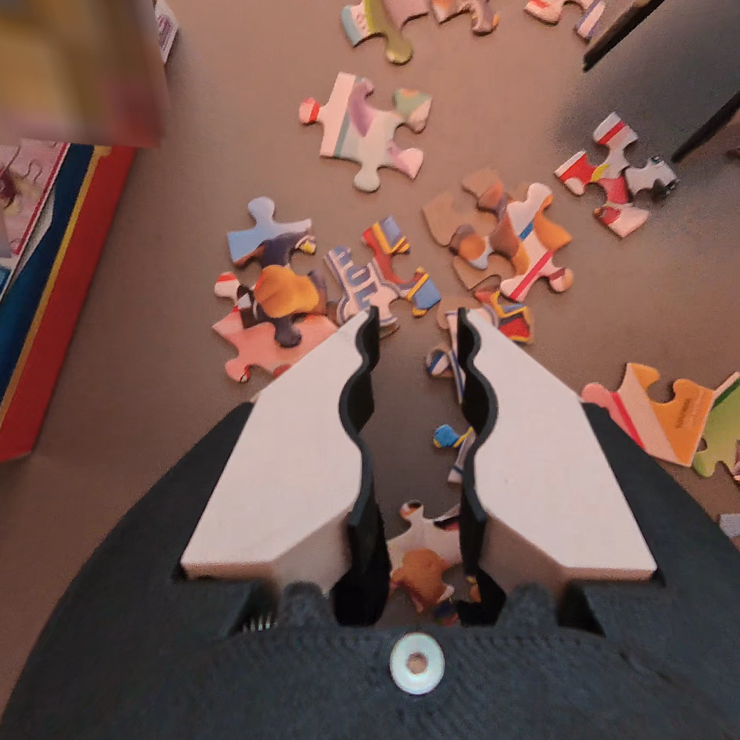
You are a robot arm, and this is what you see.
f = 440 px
- the camera and the spot at column 441, row 84 more than 70 millimetres apart? Format: JSON
- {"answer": true}
- the camera and the spot at column 244, row 23 more than 80 millimetres apart? Format: JSON
- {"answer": true}
- the camera and the brown table located at column 689, row 301 more than 300 millimetres apart? Format: JSON
- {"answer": false}
- the camera and the red-and-blue puzzle box located at column 40, row 290 more than 70 millimetres apart? Format: JSON
- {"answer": true}
- the camera and the spot at column 256, row 444 more than 220 millimetres apart? Format: JSON
- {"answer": false}
- the camera and the spot at column 299, row 470 more than 30 millimetres apart? Format: JSON
- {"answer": true}
- Determine whether the spot at column 725, row 174 is located at a distance greater than 90 millimetres from the camera. Format: JSON
- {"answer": true}
- What's the range from the camera to the spot at column 418, row 519 (mm)? Format: JSON
- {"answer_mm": 182}
